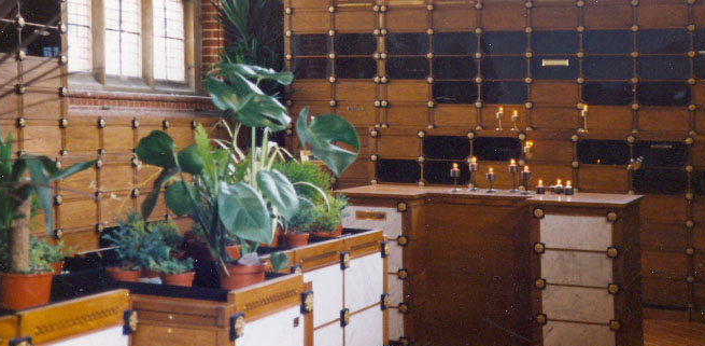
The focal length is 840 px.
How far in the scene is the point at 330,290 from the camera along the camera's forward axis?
3.78m

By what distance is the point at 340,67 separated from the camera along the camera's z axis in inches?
310

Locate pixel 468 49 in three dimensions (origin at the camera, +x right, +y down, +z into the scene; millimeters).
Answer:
(1023, -1089, 7441)

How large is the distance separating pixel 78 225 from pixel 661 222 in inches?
180

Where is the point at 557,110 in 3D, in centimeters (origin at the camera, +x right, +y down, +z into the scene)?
(173, -53, 717)

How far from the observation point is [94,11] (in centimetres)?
745

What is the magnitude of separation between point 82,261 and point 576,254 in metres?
3.04

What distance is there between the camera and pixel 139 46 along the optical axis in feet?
26.3

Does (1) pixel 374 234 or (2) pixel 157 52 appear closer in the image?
(1) pixel 374 234

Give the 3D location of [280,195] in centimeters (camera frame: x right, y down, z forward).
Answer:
(-26, 8, 298)

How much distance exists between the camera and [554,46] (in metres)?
7.15

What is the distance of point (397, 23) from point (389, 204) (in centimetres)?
275

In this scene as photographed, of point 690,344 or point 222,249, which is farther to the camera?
point 690,344

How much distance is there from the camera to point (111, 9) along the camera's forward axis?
769 centimetres

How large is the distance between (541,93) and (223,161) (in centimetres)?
470

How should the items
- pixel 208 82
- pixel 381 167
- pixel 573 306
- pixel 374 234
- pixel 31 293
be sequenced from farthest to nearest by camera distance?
pixel 381 167 → pixel 573 306 → pixel 374 234 → pixel 208 82 → pixel 31 293

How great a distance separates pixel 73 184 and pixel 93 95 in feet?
2.89

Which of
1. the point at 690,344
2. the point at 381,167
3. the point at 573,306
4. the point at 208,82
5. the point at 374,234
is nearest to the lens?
the point at 208,82

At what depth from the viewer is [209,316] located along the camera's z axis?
2632 mm

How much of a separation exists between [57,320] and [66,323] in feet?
0.10

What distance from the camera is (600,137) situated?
7.04 m

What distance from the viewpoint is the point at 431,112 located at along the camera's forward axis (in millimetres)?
7585

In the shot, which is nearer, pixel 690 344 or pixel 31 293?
pixel 31 293
